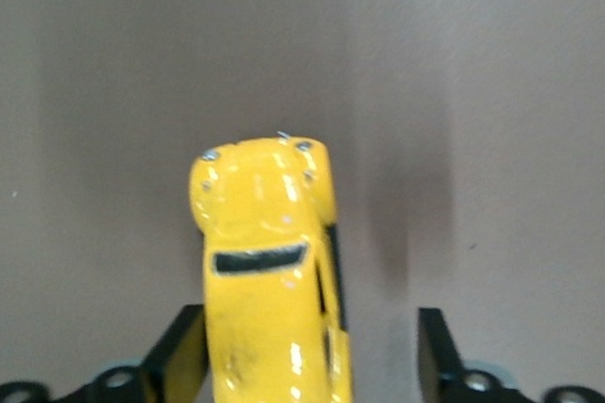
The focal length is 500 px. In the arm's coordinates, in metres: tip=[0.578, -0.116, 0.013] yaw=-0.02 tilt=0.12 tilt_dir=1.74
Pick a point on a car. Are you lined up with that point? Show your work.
Car: pixel (266, 281)
Spot straight below the gripper: (316, 329)
Offset right in the picture ≈ -0.009 m
Offset up in the picture ≈ 0.025 m
Picture right, in the arm's axes = (cos(yaw), sin(yaw)) = (cos(-0.02), sin(-0.02)) = (1.000, -0.020)
Picture up, in the arm's axes = (-sin(yaw), cos(yaw)) = (0.020, 1.000)
Move = offset right × picture right + offset up × picture up = -0.009 × (1.000, -0.020) + 0.025 × (0.020, 1.000) = (-0.008, 0.025) m
New position = tip + move = (0.578, -0.116) + (-0.008, 0.025) = (0.570, -0.091) m
Length of the move = √((-0.008)² + 0.025²) = 0.026 m
Lined up (within 0.02 m)? 0.026 ≥ 0.02, so no
